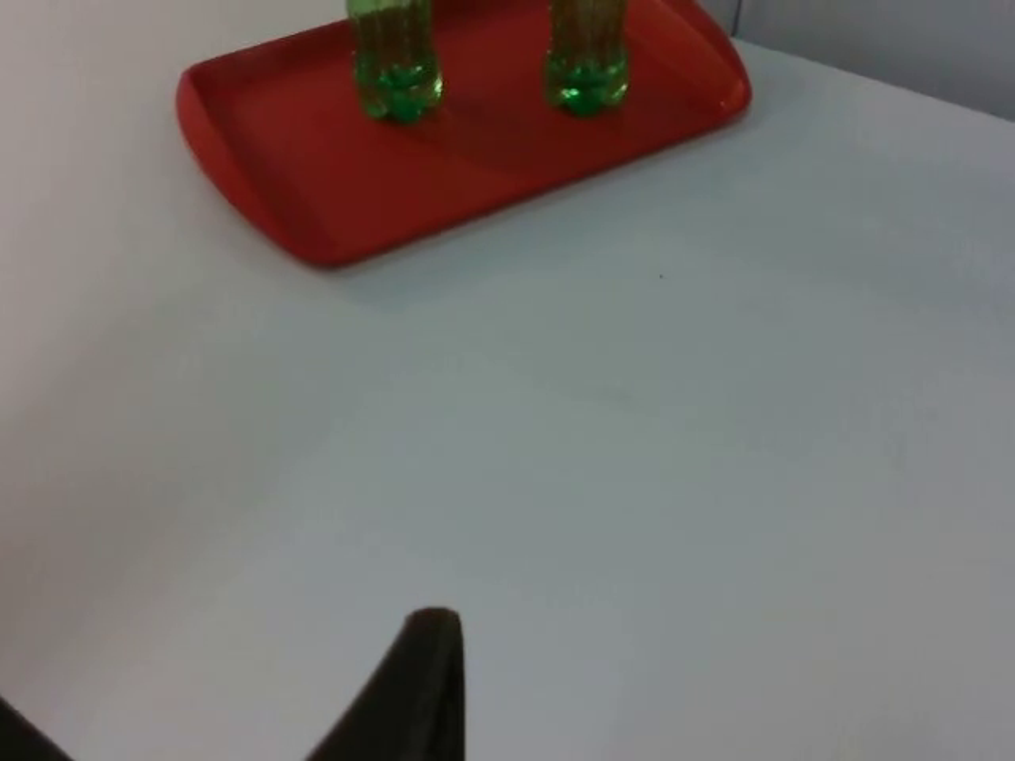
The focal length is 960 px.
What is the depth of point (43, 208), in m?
0.636
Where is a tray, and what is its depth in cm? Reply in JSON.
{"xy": [340, 186], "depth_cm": 64.0}
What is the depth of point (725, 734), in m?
0.392
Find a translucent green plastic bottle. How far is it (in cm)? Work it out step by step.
Pixel: (400, 83)
Opposite edges: (354, 63), (435, 55)
Size in pixels = sqrt((435 - 354)**2 + (63 - 55)**2) = 81 px
Physical size ~ 5.6 cm
Distance from the camera = focal length * physical size / size in pixels = 960 * 5.6 / 81 = 66.4 cm
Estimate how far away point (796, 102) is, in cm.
69.9
